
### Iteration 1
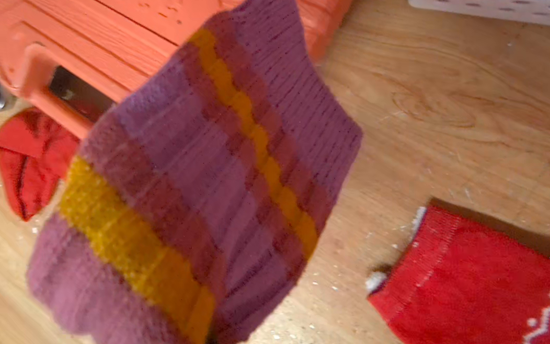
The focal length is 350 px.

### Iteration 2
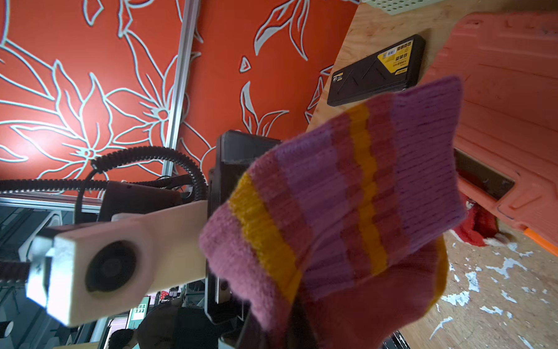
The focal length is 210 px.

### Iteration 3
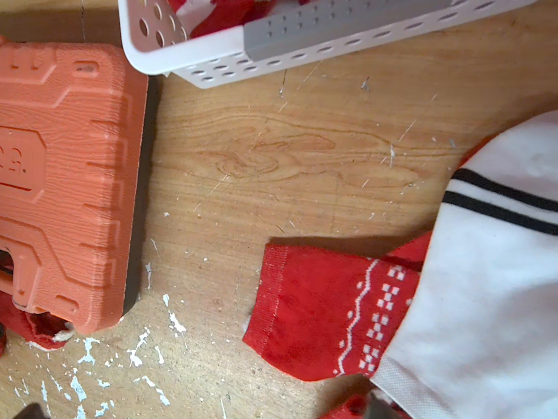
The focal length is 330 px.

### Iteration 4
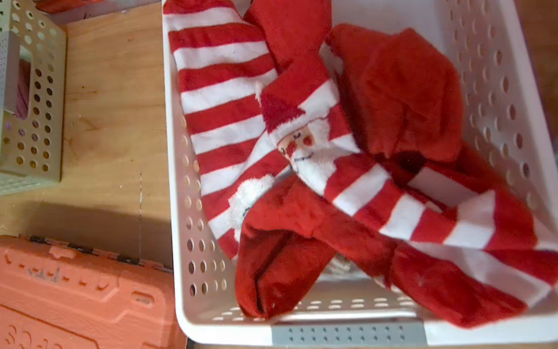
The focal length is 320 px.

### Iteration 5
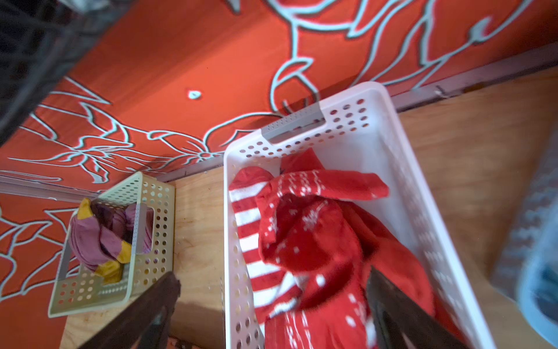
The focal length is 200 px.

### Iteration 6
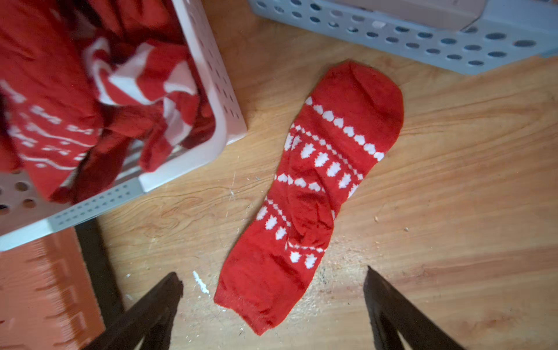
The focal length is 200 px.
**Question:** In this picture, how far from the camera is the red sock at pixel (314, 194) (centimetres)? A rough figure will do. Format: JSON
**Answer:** {"value_cm": 17}

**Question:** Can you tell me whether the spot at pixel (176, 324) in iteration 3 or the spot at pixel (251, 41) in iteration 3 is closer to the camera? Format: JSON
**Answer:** {"value": "spot at pixel (251, 41) in iteration 3"}

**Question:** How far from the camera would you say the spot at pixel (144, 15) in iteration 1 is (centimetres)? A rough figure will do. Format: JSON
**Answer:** {"value_cm": 21}

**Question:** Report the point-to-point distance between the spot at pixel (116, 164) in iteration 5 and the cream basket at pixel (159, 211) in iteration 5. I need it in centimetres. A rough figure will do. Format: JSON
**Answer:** {"value_cm": 19}

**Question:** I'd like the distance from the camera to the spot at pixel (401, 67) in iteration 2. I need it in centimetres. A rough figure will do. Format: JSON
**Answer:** {"value_cm": 41}

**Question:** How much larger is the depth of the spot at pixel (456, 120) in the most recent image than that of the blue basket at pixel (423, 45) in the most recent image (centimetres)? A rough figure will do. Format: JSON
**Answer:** {"value_cm": 3}

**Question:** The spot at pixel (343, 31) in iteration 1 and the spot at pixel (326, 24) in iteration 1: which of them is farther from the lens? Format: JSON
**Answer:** {"value": "spot at pixel (343, 31) in iteration 1"}

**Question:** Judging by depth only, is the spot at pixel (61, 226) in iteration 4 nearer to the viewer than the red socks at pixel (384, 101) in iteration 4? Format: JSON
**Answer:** {"value": false}

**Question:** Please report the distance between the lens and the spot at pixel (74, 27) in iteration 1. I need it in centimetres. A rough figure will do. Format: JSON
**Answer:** {"value_cm": 22}

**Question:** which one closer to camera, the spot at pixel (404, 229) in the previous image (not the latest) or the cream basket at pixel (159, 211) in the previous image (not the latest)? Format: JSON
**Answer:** {"value": "spot at pixel (404, 229) in the previous image (not the latest)"}

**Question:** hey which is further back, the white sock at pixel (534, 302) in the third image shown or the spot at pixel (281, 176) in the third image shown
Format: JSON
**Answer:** {"value": "spot at pixel (281, 176) in the third image shown"}

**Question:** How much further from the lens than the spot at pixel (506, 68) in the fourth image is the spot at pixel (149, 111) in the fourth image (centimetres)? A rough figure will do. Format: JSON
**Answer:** {"value_cm": 16}

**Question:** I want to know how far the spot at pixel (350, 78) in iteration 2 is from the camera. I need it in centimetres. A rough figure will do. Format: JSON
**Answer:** {"value_cm": 54}

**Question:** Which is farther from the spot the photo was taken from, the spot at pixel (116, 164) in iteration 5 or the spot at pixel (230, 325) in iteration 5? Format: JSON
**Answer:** {"value": "spot at pixel (116, 164) in iteration 5"}

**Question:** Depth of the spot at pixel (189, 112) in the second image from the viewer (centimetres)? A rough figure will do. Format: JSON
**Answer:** {"value_cm": 65}

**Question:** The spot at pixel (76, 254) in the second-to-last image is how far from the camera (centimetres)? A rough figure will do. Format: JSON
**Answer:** {"value_cm": 42}

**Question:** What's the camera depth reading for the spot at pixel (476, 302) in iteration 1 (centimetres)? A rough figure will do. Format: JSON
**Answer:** {"value_cm": 24}

